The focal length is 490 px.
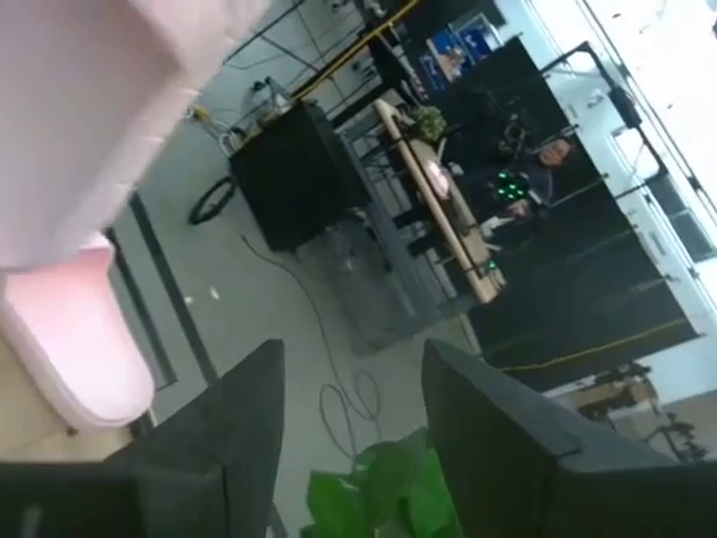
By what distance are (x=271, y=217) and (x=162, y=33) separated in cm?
256.7

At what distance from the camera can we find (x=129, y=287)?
174.7 centimetres

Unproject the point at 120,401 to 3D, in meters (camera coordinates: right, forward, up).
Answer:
(-0.183, 0.356, -0.102)

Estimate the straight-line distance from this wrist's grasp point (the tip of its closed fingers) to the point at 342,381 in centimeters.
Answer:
268.5

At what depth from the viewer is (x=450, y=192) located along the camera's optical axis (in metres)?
2.902

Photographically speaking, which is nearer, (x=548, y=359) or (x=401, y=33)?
(x=401, y=33)

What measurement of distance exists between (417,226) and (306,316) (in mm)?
853

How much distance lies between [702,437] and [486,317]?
2.060m

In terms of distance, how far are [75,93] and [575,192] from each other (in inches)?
181.28

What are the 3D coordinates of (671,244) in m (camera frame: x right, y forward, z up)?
(2.583, 4.264, 0.203)

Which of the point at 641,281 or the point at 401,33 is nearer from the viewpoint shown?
the point at 401,33

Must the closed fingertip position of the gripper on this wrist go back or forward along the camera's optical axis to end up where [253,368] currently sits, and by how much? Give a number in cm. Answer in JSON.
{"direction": "back", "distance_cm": 2.4}

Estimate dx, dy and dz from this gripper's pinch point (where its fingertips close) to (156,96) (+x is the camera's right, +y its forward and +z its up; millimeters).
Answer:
(-78, 72, 86)

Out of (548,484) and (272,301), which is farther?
(272,301)

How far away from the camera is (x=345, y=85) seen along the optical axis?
356.2 centimetres

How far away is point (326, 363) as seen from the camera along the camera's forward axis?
8.742 ft

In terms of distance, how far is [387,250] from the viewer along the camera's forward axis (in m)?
2.812

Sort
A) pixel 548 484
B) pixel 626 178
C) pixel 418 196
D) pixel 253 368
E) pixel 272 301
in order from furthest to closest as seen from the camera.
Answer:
pixel 626 178
pixel 418 196
pixel 272 301
pixel 253 368
pixel 548 484

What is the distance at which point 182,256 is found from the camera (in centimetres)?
207.8

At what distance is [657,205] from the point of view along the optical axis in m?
4.245

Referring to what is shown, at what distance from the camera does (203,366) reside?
1.899 metres

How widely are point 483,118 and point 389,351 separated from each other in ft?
5.743

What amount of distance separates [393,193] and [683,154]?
9.139ft

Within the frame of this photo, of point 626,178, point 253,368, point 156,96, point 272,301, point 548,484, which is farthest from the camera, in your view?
point 626,178

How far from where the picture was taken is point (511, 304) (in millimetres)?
4651

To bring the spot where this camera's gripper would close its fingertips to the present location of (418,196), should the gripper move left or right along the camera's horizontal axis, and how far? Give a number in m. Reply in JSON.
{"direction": "right", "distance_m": 0.335}

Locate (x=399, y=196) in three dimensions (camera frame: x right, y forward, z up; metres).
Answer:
(0.235, 2.936, 0.431)
